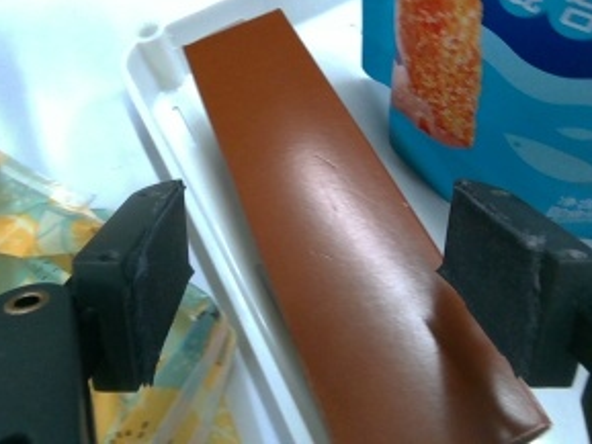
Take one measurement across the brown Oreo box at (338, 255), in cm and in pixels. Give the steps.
Actual span ~ 5.0 cm
Opposite edges: (274, 297), (410, 209)
Apparent span = sqrt((410 - 274)**2 + (297 - 209)**2) = 162 px
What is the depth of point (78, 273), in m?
0.069
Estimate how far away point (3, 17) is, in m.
0.346
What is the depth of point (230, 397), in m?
0.167
